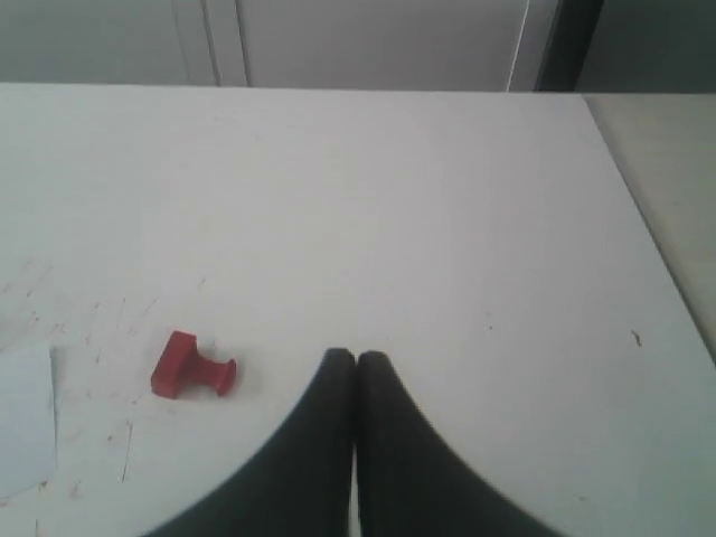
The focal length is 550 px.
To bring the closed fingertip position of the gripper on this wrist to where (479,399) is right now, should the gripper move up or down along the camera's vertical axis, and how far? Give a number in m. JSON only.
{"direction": "down", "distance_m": 0.077}

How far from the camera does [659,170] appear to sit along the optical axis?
56.7cm

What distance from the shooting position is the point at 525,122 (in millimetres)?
623

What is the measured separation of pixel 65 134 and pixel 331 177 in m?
0.306

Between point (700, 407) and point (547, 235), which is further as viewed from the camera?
point (547, 235)

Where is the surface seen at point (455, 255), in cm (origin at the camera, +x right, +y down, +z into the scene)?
(8.8, 0.9, 49.0)

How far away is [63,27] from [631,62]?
896 mm

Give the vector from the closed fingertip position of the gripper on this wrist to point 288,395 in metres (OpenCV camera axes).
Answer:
(-0.051, 0.075, 0.280)

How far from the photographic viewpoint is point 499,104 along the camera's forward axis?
0.648 metres

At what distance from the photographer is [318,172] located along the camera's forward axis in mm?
568

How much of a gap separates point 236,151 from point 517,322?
0.340 meters

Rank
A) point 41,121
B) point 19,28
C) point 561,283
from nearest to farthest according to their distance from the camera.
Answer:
point 561,283 → point 41,121 → point 19,28

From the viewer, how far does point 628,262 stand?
1.580 feet

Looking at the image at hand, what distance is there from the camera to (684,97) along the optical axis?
0.655m

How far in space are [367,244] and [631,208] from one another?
254 millimetres

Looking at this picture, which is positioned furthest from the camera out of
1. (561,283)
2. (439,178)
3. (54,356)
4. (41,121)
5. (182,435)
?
(41,121)

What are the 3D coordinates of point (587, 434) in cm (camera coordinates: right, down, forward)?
(15.7, 12.8, 37.8)

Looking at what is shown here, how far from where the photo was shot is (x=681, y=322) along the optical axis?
43.9 centimetres

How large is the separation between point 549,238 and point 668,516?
23.6 cm

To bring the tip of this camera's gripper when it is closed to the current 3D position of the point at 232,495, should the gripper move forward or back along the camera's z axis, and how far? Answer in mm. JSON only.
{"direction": "back", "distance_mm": 55}

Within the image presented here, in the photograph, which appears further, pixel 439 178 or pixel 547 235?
pixel 439 178

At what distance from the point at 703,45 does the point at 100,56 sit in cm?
94.0

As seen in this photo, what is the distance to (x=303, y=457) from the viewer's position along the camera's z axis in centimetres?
7.3

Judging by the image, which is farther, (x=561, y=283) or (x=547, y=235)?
(x=547, y=235)

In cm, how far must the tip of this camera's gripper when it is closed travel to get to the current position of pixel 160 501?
29.3

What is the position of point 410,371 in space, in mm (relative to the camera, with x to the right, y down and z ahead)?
(39, 94, 412)

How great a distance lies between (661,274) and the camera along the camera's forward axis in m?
0.472
